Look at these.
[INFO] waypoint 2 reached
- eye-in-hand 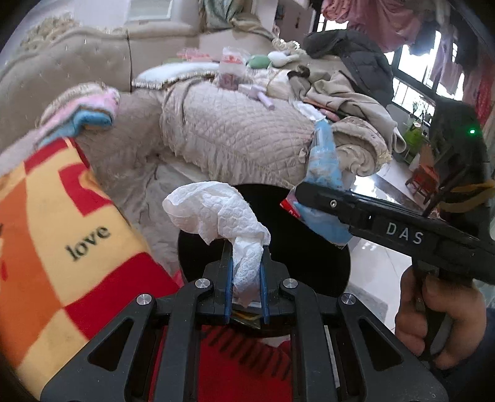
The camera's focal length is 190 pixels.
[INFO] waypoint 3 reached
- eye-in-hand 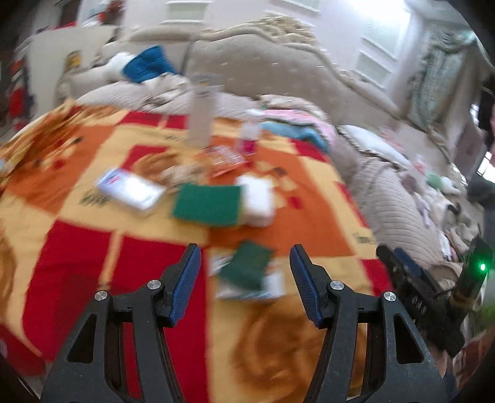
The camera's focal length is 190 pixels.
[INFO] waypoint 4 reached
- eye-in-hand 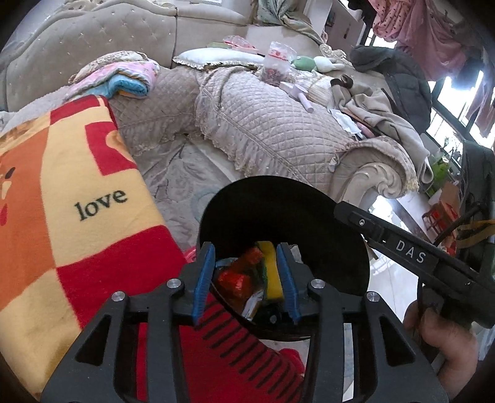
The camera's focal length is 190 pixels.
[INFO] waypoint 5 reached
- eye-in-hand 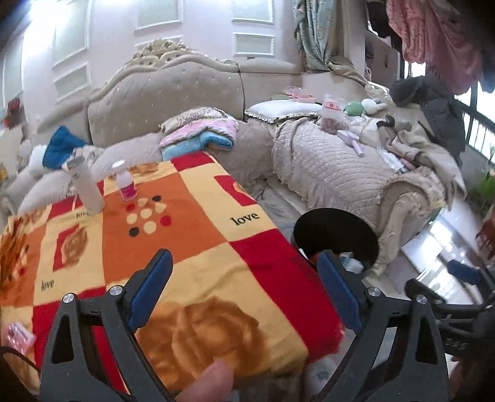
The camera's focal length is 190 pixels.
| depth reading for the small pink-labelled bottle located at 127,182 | 450 mm. |
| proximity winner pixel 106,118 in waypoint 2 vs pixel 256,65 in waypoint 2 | Pixel 106,118 in waypoint 2. |
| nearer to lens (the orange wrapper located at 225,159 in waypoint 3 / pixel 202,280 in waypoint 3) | Pixel 202,280 in waypoint 3. |
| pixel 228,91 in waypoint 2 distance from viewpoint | 898 mm. |
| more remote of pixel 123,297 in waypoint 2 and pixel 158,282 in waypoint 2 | Pixel 158,282 in waypoint 2. |
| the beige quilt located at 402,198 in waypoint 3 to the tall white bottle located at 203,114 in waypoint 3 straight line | 1113 mm. |
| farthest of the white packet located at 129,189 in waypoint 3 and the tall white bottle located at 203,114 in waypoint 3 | The tall white bottle. |
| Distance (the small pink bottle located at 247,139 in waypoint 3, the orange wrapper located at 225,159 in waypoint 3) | 99 mm. |
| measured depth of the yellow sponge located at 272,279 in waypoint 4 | 270 mm. |
